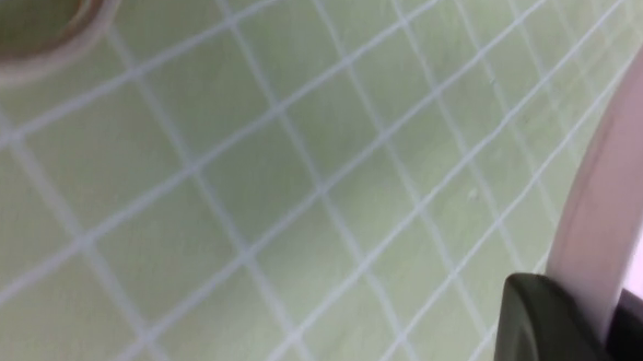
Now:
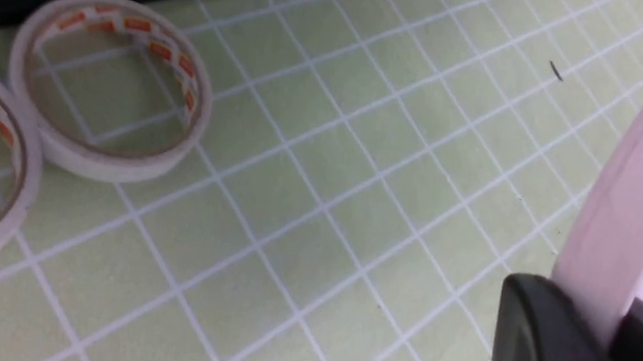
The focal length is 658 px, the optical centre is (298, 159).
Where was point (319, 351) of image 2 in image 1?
[270, 300]
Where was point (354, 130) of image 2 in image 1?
out of view
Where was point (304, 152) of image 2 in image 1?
[254, 30]
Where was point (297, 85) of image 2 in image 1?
out of view
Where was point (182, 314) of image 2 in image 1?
[93, 277]
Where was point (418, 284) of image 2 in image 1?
[382, 200]
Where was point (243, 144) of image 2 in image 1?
[172, 20]
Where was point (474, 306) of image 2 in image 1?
[438, 220]
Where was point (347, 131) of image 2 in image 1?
out of view
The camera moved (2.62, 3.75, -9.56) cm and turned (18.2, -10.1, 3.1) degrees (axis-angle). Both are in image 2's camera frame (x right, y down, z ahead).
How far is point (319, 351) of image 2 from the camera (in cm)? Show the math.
Same point in image 1: (270, 300)
Lens distortion: small
With the camera's turn undone = (270, 300) rotated by (-18.2, 10.1, -3.1) degrees = (407, 545)
Shift in y = 545 - 351 = 194 px
Pixels from centre = 545 - 159 = 386 px
Depth = (focal length * move down - pixels from centre * move ahead) / shift = (658 * 3.75 - 386 * (-9.56)) / 194 = (2467.5 - (-3690.16)) / 194 = 6157.66 / 194 = 31.7 cm
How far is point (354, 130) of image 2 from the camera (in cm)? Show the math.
Same point in image 1: out of view, so can't triangulate
Estimated depth ≈ 39.1 cm
